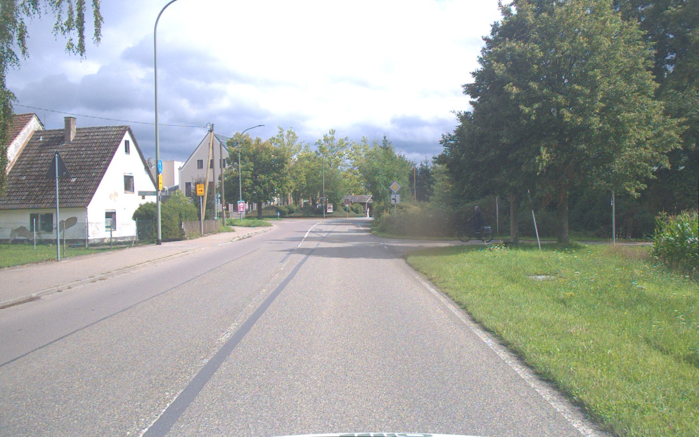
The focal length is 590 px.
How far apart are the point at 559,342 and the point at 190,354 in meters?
4.14

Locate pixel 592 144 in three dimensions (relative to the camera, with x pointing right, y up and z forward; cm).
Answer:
(793, 223, 1961)

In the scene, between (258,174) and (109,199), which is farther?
(258,174)

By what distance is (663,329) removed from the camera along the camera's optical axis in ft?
23.0

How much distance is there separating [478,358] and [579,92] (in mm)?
14923

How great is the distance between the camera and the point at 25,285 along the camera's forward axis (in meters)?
11.6

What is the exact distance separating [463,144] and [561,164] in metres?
4.77

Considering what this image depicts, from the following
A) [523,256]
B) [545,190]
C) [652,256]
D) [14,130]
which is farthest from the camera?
[545,190]

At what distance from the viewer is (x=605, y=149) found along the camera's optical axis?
2011cm

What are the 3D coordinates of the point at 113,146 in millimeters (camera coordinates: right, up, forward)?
(-15993, 4333, 38846)

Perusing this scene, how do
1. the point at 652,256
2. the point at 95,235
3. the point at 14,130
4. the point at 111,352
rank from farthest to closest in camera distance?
the point at 95,235 → the point at 652,256 → the point at 14,130 → the point at 111,352

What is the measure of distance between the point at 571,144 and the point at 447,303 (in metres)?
14.0

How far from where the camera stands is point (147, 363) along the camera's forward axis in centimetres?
609

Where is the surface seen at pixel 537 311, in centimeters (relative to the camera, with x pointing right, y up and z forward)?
(270, -136, 870)

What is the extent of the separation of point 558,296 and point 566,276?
3.30m

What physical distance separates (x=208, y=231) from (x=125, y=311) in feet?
90.8

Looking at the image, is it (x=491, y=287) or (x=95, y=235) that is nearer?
(x=491, y=287)

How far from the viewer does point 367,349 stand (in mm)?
6662

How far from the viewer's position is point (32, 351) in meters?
6.56

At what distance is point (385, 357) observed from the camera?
6.49 m

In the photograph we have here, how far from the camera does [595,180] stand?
66.8 feet

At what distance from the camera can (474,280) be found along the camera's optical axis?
41.5 feet
